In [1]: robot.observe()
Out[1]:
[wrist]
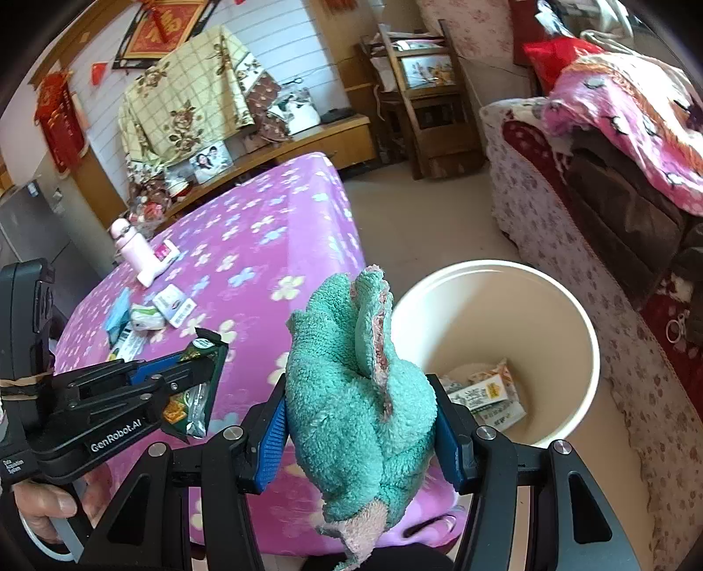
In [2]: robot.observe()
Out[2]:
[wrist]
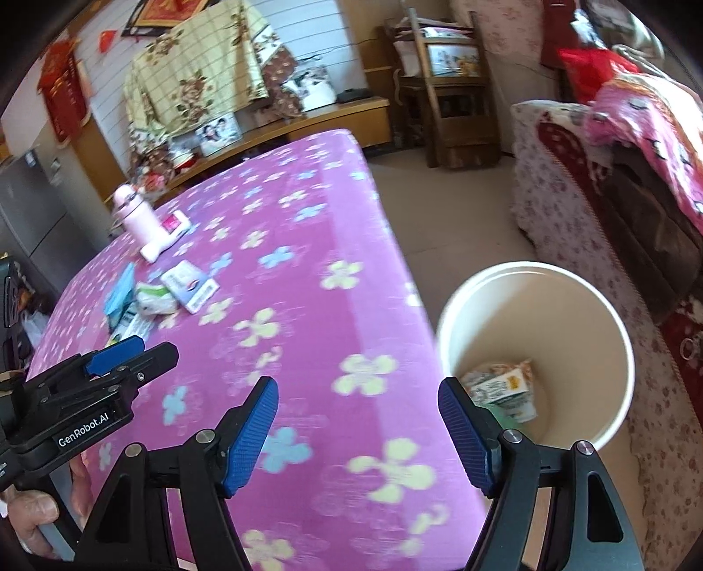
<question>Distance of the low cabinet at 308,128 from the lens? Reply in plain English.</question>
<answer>The camera is 114.7 centimeters from the low cabinet at 308,128.</answer>
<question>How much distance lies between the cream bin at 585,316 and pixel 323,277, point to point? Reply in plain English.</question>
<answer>The distance is about 35.9 centimeters.</answer>
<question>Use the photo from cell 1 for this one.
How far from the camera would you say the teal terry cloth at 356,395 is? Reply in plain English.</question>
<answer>Roughly 8.7 centimeters.</answer>
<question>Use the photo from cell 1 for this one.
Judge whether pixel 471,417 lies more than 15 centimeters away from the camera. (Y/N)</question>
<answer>N.</answer>
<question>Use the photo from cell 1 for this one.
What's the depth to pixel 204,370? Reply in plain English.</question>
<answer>About 15.9 centimeters.</answer>
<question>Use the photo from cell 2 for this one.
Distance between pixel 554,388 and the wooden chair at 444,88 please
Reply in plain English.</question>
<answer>Estimated: 133.0 centimeters.</answer>
